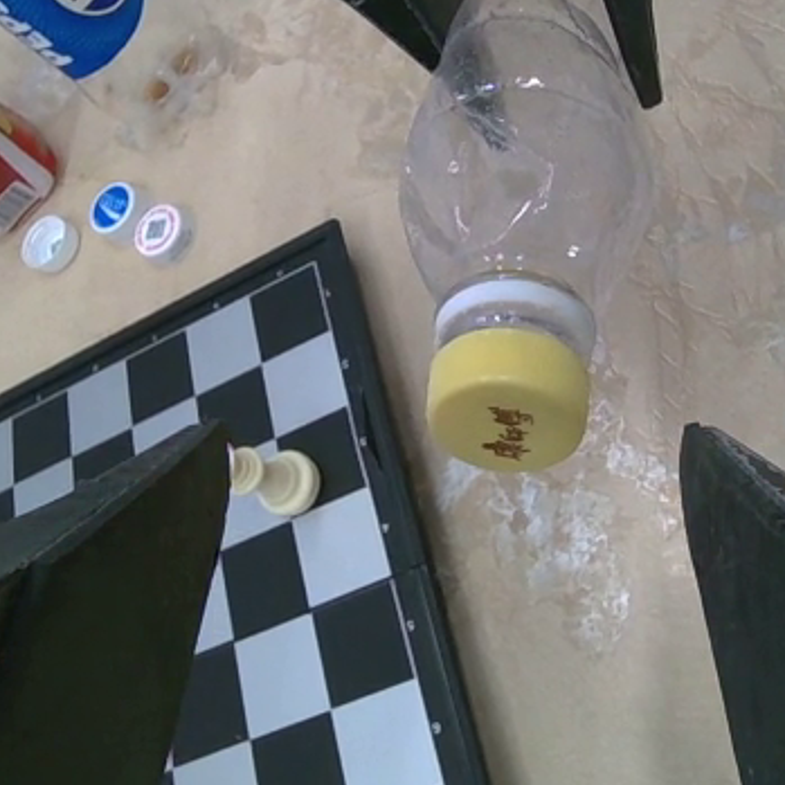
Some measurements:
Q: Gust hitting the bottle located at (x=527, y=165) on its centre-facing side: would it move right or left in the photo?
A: right
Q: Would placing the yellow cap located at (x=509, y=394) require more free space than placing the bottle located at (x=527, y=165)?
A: no
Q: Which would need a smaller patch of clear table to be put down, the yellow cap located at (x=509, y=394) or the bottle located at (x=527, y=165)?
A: the yellow cap
